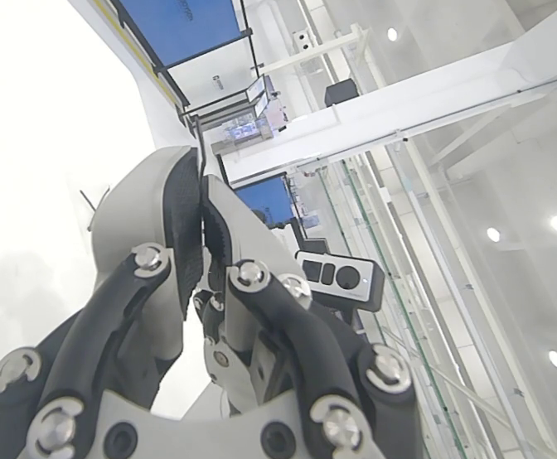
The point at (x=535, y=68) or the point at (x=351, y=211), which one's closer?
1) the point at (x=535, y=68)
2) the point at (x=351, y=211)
1
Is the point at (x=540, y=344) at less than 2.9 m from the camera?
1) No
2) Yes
1
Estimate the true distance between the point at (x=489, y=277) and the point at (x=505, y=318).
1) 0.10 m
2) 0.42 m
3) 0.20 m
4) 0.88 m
2
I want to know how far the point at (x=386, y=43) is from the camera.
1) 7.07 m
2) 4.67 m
2
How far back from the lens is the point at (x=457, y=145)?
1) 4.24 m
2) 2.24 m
1
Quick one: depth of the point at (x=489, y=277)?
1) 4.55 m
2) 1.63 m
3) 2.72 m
1
